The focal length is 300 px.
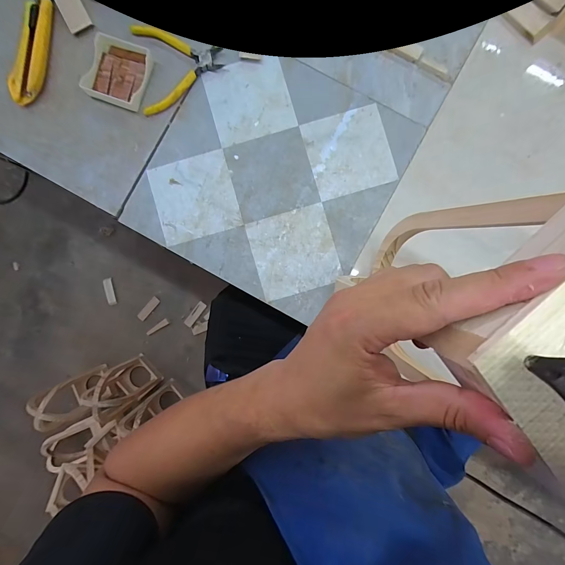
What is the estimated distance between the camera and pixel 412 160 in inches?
15.51

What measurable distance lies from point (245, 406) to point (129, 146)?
1.196 ft

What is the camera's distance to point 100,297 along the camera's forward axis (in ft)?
3.525

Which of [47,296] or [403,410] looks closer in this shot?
[403,410]

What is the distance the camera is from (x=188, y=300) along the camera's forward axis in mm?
1085

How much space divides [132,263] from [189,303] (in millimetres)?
252

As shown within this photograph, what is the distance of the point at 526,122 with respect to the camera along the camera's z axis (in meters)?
0.392

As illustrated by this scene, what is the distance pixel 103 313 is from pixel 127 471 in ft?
3.160

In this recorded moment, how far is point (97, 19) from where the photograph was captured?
40.0 centimetres

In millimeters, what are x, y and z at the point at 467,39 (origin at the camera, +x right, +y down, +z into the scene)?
(243, -319, 398)

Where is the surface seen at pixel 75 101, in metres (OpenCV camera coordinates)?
(-0.267, -0.234, 0.390)

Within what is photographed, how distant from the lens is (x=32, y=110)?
1.284 feet

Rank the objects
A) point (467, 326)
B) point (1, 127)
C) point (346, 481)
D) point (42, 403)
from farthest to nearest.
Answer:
1. point (42, 403)
2. point (1, 127)
3. point (346, 481)
4. point (467, 326)

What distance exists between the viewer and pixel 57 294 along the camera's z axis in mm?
1063

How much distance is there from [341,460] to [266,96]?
1.411 ft

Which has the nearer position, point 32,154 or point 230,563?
point 230,563

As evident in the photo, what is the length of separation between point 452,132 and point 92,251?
1.097 m

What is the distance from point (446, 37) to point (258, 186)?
0.319 m

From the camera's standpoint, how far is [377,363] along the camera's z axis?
0.521 ft

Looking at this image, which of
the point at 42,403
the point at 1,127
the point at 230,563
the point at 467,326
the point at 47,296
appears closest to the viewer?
the point at 467,326

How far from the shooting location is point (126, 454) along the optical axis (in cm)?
27.6

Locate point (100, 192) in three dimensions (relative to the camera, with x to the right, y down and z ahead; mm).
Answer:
(-238, -117, 394)
